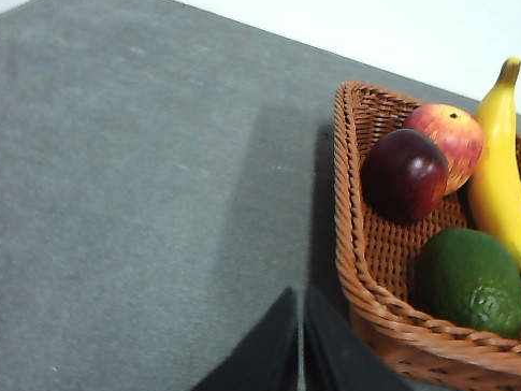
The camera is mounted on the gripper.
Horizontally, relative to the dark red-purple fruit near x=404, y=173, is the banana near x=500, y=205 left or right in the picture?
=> right
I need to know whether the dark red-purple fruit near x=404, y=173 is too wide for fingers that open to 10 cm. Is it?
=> No
